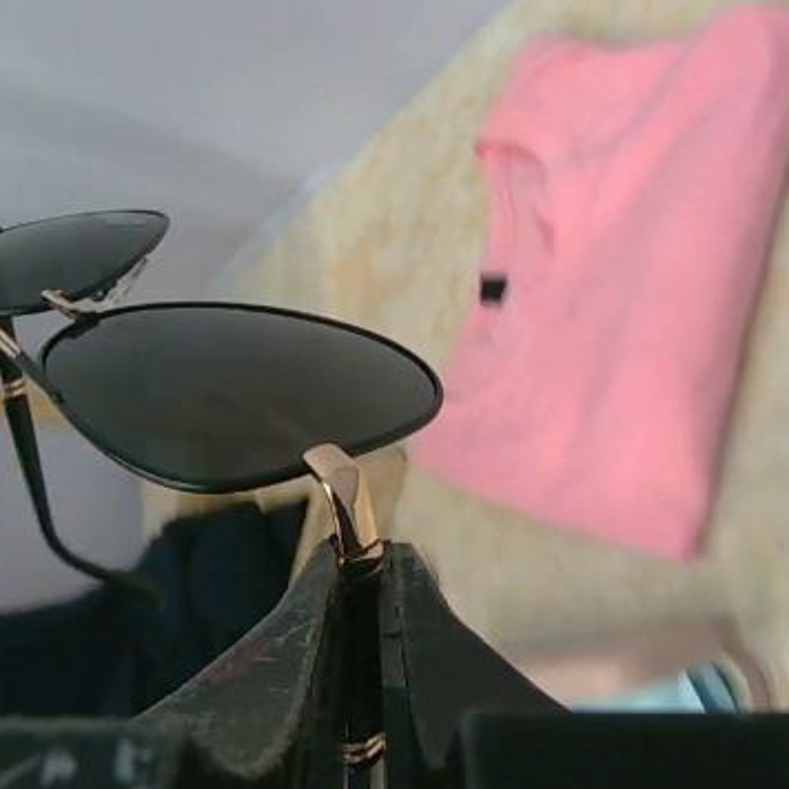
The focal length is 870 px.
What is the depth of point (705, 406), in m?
0.364
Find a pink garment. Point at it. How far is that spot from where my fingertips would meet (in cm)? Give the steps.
Where the fingertips would meet: at (372, 555), depth ≈ 14.9 cm
Pink garment: at (632, 162), depth ≈ 40.7 cm
Forward = object depth − fingertip depth = 40.7 − 14.9 = 25.8 cm
Right of the fingertips ≈ 11.6 cm
Down from the fingertips ≈ -14.9 cm
Distance = √(forward² + right² + down²) = √(25.8² + 11.6² + (-14.9)²) = 32.0 cm
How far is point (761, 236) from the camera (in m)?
0.357
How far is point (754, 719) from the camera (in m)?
0.034
